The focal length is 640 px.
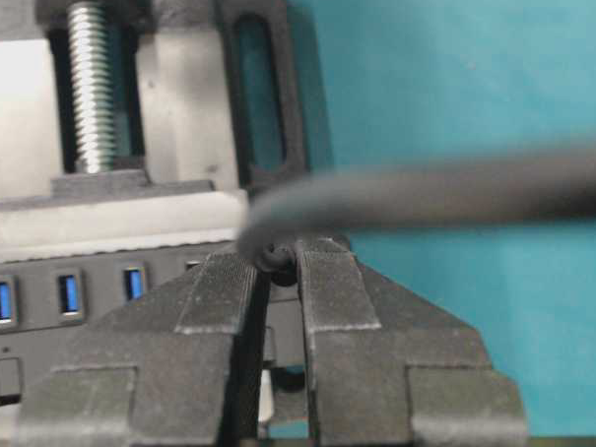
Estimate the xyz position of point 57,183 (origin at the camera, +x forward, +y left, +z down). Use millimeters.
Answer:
(219, 82, -14)

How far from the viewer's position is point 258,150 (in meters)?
0.282

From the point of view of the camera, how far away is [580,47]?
0.308 meters

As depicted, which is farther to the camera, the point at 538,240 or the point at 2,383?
the point at 538,240

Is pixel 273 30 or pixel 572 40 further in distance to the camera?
pixel 572 40

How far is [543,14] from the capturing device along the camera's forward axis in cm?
30.6

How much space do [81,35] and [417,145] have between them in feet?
0.486

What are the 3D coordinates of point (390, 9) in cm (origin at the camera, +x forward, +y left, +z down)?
(29.6, -4.3, -9.8)

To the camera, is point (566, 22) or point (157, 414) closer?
point (157, 414)

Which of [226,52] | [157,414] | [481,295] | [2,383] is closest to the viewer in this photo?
[157,414]

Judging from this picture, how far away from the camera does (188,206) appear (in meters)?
0.220

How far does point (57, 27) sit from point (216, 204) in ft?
0.323

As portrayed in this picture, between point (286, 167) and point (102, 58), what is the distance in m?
0.084

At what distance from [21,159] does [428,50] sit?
0.182 m

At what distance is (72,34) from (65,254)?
82 millimetres

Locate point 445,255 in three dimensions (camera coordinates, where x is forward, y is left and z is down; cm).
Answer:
(28.7, -6.6, 1.4)

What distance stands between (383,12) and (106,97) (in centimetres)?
13.5

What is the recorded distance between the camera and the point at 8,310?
0.678 feet

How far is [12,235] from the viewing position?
21.0 cm

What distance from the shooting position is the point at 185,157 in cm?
24.6

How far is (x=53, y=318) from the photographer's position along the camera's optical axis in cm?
20.7

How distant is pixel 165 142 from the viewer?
246mm

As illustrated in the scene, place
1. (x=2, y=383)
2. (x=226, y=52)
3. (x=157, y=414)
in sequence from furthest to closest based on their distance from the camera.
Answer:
(x=226, y=52) → (x=2, y=383) → (x=157, y=414)
